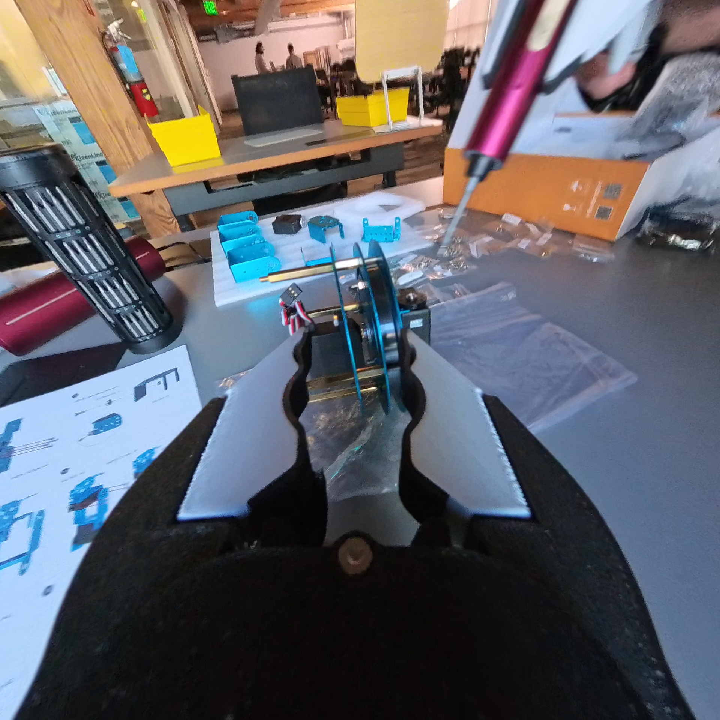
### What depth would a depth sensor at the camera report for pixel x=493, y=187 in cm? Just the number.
47.1

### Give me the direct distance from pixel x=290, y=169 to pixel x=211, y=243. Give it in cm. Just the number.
90.5

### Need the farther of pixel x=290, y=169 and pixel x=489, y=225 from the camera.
pixel x=290, y=169

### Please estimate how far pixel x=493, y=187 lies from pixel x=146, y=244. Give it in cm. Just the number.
52.2

